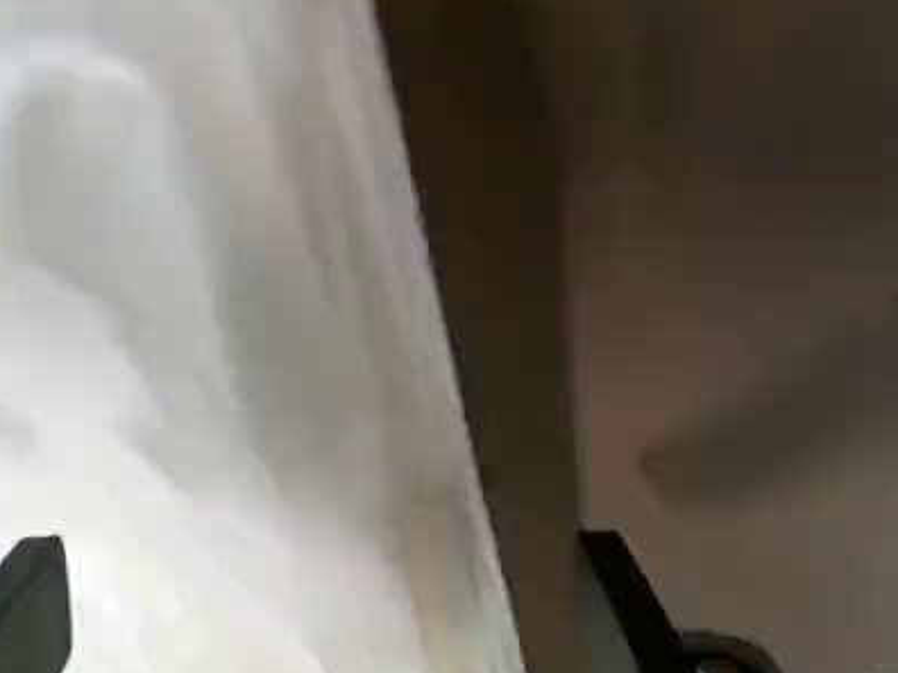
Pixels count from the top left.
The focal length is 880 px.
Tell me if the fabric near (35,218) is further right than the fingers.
Nope
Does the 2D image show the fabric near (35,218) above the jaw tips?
Yep
